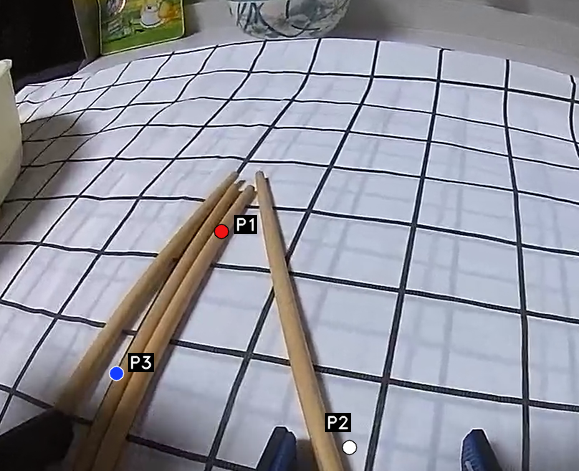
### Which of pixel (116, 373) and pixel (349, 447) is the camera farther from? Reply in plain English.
Probably pixel (116, 373).

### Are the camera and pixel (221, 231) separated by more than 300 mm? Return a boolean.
False

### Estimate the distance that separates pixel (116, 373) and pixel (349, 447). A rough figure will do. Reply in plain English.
They're about 88 mm apart.

